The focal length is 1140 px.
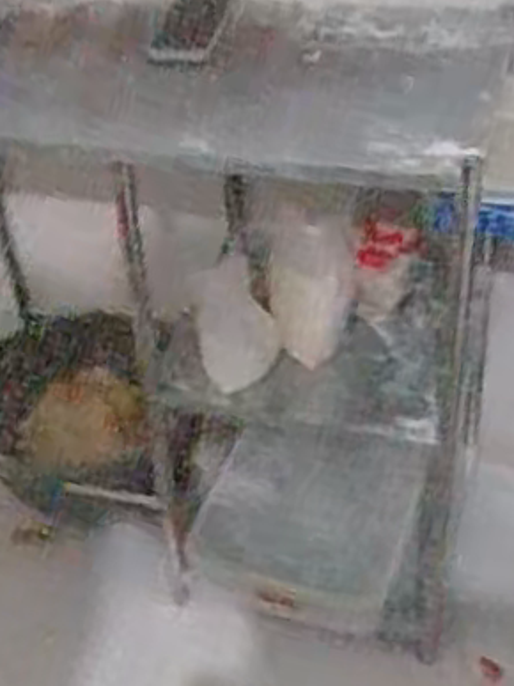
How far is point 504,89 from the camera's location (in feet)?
4.724

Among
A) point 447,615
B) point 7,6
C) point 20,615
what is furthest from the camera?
point 20,615

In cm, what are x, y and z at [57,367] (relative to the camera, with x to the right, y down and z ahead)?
(-32.1, 4.0, 182.2)

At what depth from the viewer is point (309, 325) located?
63.17 inches

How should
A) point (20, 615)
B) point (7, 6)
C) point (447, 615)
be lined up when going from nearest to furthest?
point (7, 6)
point (447, 615)
point (20, 615)

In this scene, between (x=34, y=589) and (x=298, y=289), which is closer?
(x=298, y=289)

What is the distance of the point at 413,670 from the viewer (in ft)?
5.294

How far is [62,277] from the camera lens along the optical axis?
71.01 inches

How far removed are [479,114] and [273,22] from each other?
11.53 inches

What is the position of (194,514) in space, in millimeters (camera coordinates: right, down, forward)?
(-94, 254, 1685)

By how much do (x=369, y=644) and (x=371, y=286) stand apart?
510 mm

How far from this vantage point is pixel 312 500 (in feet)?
5.349

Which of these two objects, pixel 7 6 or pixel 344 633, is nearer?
pixel 7 6

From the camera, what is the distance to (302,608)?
165.2 centimetres

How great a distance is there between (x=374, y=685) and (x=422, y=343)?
0.489m

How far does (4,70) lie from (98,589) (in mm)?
797

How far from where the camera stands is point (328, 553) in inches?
64.60

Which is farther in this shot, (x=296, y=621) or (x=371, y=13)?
(x=296, y=621)

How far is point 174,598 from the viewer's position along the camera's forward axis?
1.704 metres

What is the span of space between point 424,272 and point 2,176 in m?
0.698

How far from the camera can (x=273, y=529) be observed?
65.09 inches

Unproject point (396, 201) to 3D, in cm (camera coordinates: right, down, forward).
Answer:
(14.4, -14.7, 119.9)

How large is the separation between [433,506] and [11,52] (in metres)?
0.828
